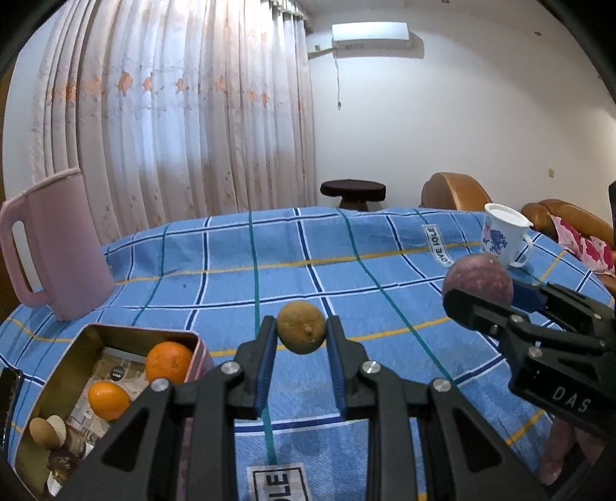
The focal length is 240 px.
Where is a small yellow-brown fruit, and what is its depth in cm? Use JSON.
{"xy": [301, 328], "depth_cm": 10.9}
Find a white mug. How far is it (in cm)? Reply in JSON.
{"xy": [503, 239], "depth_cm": 29.1}
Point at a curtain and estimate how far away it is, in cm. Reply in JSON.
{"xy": [173, 116], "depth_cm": 88.0}
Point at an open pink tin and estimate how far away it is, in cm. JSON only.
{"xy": [116, 333], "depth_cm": 16.9}
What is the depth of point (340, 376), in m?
0.077
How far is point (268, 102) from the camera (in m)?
1.517
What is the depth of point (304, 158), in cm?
221.2
